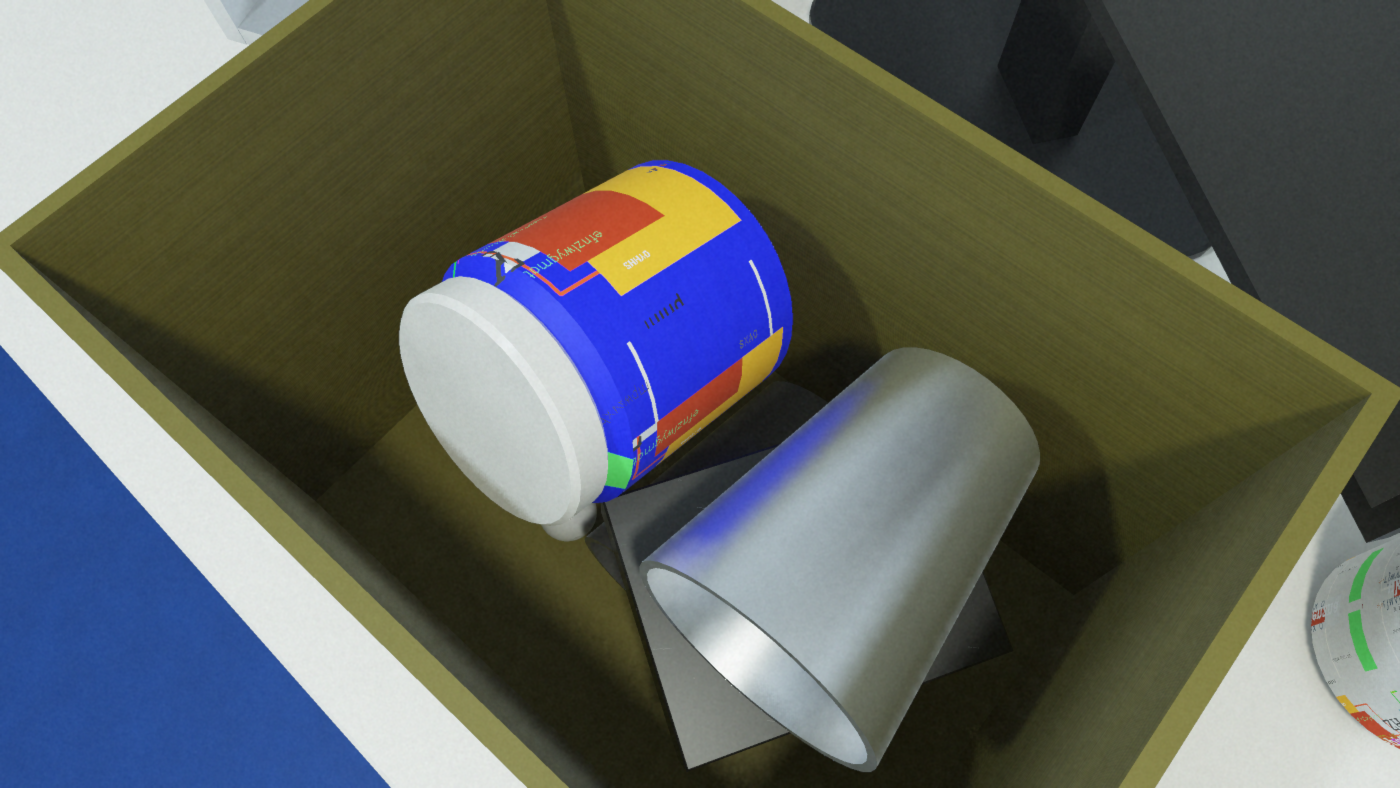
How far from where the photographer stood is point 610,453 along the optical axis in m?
0.289

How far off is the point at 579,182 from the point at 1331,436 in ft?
1.081

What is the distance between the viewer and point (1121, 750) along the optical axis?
8.58 inches

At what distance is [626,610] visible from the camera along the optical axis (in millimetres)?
435

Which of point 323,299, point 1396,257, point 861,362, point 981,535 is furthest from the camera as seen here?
point 861,362

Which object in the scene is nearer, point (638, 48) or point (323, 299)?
point (638, 48)

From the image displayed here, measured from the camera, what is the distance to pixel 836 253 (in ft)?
1.180

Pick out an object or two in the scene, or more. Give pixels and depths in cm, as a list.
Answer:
- jar [597, 339]: 27.6 cm

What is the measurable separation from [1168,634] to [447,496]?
31.4 cm

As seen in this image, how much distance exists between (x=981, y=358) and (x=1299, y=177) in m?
0.116

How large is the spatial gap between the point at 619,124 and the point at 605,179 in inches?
2.05

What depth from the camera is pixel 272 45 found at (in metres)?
0.287

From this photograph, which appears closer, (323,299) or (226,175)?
(226,175)

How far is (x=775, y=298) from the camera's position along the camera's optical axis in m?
0.321

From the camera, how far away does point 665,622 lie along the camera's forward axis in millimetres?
314

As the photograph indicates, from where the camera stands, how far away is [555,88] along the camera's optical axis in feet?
1.340

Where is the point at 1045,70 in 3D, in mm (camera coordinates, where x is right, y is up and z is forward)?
(173, 162, 495)

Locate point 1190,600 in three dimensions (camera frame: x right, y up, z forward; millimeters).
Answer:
(126, -53, 254)
